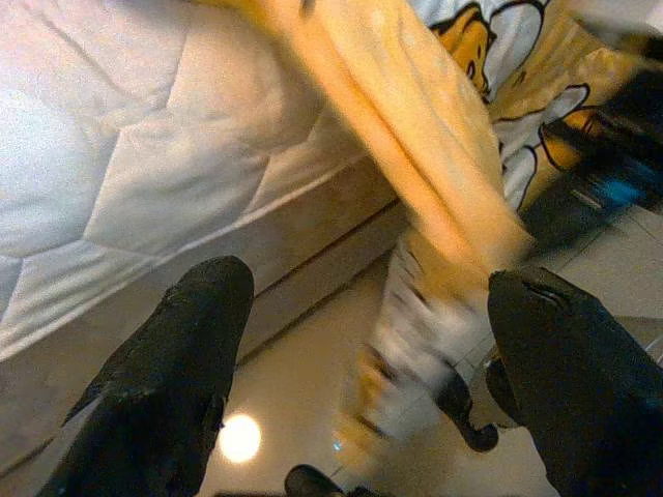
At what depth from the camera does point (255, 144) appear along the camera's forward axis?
0.322 metres

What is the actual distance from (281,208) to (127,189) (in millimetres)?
133

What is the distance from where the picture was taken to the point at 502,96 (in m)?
0.478

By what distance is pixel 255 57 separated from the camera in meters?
0.299

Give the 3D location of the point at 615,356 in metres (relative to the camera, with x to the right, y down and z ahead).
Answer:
(0.043, 0.016, 0.066)

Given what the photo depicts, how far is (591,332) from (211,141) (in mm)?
282

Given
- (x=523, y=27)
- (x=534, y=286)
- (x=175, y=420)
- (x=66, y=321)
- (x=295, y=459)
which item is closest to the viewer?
(x=175, y=420)

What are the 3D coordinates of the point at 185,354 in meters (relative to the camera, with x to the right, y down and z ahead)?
(-0.023, 0.016, 0.066)

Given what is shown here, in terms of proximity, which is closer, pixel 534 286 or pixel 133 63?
pixel 534 286

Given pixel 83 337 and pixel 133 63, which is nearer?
pixel 133 63

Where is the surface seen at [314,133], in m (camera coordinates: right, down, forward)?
(-0.017, -0.096, 0.347)

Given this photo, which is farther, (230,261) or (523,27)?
(523,27)

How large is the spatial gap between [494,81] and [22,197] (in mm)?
416

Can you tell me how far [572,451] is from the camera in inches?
2.81

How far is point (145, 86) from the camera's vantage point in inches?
11.06

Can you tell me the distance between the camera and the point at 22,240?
26.4 centimetres

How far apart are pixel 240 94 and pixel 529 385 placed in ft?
0.913

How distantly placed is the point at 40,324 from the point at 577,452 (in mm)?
332

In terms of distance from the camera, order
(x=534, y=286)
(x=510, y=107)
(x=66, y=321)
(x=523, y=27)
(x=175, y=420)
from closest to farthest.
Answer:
(x=175, y=420), (x=534, y=286), (x=66, y=321), (x=523, y=27), (x=510, y=107)

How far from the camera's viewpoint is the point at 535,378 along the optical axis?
0.082 metres

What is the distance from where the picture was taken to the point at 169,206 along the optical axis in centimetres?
30.8

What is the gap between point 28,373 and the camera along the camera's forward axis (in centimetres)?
33.2

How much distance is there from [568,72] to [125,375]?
609 mm
